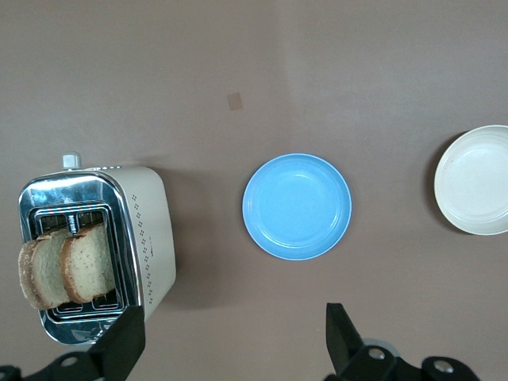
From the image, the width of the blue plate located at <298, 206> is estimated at 20.2 cm.
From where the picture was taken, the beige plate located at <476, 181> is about 55.9 cm away.
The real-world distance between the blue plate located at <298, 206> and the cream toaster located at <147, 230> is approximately 27.0 cm.
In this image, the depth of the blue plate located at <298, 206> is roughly 57.9 cm.
